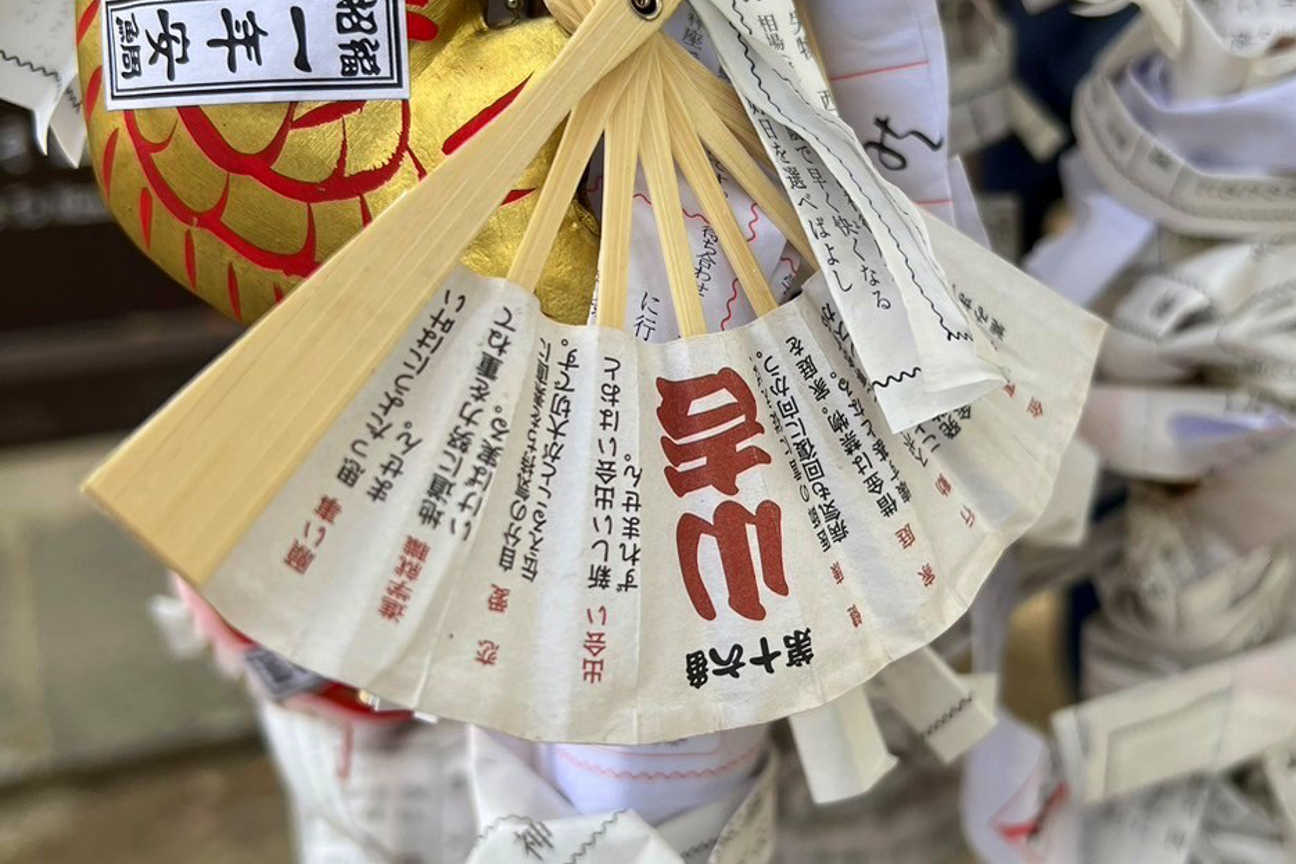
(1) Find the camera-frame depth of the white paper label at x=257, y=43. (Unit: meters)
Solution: 0.268 metres
